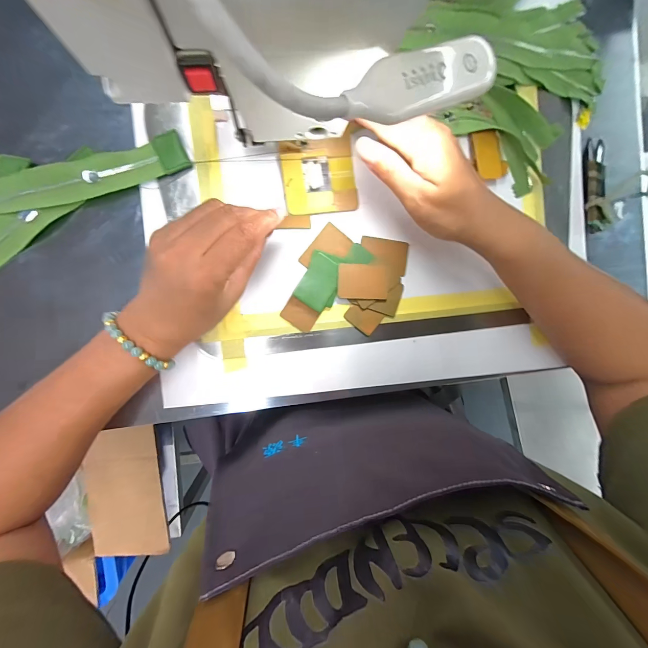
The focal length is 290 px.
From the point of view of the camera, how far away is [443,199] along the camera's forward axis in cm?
22.3

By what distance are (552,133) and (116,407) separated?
1.611ft

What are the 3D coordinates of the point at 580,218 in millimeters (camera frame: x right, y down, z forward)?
(286, -117, 328)

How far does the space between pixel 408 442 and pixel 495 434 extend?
0.549m

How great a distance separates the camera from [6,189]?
0.869 ft

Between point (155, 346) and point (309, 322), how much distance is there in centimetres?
13.8

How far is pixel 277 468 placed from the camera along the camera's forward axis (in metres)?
0.230

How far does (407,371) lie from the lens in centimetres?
31.0

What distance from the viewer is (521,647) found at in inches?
5.46

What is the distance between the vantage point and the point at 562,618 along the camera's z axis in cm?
14.7

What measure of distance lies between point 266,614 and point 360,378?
19.8 centimetres

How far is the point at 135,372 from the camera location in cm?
23.8

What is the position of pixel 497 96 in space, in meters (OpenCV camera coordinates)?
(0.179, -0.235, 0.304)

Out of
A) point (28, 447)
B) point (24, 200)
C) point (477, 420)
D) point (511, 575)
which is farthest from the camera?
point (477, 420)

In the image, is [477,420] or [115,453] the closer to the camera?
[115,453]

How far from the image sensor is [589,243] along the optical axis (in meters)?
0.333

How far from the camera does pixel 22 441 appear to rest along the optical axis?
0.204 meters

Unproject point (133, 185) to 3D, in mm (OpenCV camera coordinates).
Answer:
(-180, -131, 277)

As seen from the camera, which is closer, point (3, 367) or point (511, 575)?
point (511, 575)

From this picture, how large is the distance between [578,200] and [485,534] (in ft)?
1.172

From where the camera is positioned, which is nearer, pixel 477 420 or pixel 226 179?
pixel 226 179

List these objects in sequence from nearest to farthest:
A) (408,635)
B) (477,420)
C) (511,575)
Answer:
1. (408,635)
2. (511,575)
3. (477,420)

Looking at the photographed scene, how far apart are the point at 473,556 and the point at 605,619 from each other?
57mm
